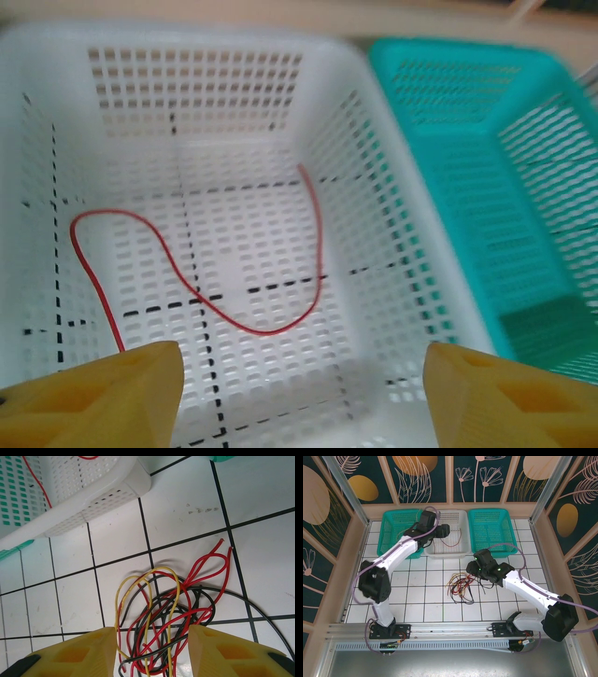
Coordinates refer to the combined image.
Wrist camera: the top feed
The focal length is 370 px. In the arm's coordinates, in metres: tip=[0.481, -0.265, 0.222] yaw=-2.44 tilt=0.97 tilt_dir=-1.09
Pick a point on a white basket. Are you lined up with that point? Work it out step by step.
White basket: pixel (375, 186)
Where the gripper would land if lowered vertically: (212, 395)
Error right in the picture ~ 0.105 m
Error up in the picture ~ 0.154 m
Picture right, in the arm's axes = (cos(yaw), sin(yaw)) = (cos(-2.44), sin(-2.44)) = (-0.764, -0.645)
Picture up, in the arm's axes = (-sin(yaw), cos(yaw)) = (0.645, -0.764)
Move = error right * picture right + error up * picture up = 0.105 * (-0.764, -0.645) + 0.154 * (0.645, -0.764) = (0.019, -0.185) m
New position = tip + move = (0.481, -0.265) + (0.019, -0.185) = (0.500, -0.450) m
Length of the move = sqrt(0.019**2 + (-0.185)**2) = 0.186 m
Lined up (within 0.02 m)? 0.186 >= 0.02, so no
